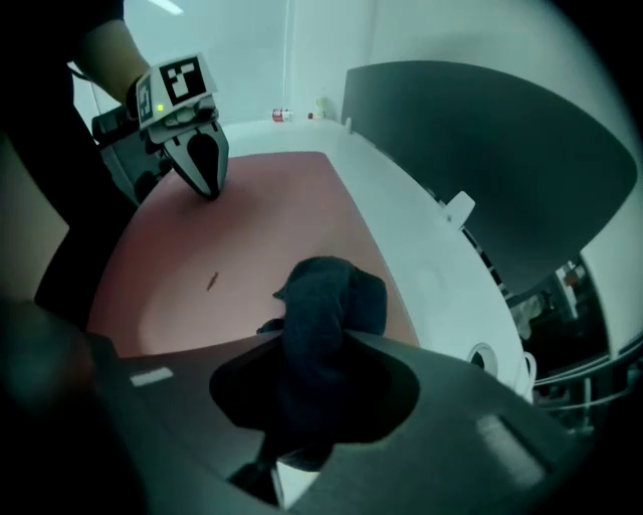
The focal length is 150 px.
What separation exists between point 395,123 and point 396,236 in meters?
0.327

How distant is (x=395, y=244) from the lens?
17.7cm

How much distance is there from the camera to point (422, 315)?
13.0 cm

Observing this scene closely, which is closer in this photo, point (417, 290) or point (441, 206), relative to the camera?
point (417, 290)

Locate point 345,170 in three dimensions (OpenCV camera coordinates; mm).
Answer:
(48, -167, 278)

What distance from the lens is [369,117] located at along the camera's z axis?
371 mm

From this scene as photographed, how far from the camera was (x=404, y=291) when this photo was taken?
0.144 meters

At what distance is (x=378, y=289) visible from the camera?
0.118 meters

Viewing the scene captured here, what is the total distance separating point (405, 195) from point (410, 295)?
191mm

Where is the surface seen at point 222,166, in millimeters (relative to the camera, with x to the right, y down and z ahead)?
(-149, -133, 188)

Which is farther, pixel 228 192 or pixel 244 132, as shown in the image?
pixel 244 132

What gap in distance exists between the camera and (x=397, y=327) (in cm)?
12.2

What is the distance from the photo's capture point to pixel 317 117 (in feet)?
2.048

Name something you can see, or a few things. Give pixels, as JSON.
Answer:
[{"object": "dark cloth", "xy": [328, 296]}]

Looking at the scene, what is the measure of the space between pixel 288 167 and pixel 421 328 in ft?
1.054

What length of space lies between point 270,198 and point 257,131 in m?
0.493

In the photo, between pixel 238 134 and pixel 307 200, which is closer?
pixel 307 200

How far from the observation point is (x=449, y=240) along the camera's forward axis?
0.629ft
